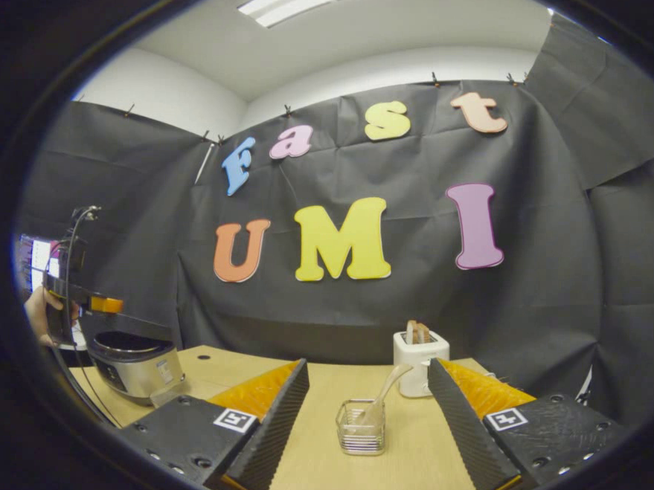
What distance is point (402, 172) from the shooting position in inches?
32.97

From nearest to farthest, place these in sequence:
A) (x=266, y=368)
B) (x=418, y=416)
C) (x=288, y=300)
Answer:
(x=418, y=416) < (x=266, y=368) < (x=288, y=300)

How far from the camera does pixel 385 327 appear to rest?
734mm

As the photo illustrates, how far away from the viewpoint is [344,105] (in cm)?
104.7

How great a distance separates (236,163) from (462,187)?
1159mm

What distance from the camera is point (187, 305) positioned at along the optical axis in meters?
1.096

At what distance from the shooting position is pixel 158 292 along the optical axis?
1.051 metres

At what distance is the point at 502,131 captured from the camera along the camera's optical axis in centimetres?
67.2

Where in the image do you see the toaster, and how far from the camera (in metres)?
(420, 359), 0.451 metres

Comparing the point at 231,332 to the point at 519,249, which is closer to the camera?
the point at 519,249

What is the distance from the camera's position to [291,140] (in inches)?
44.81

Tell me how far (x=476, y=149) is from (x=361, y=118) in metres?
0.531

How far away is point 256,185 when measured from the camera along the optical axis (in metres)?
1.129

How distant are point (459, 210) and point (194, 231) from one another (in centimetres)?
128.8

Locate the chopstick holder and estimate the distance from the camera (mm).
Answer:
(360, 436), 253 mm

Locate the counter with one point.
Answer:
(405, 459)

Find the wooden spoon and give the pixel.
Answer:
[384,389]

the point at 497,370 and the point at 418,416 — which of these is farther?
the point at 497,370

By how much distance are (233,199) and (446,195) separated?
0.971 metres

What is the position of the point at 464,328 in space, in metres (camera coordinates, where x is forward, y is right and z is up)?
(0.646, 0.433, -0.293)

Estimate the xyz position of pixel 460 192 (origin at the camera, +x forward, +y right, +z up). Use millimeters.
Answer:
(719, 434, 215)
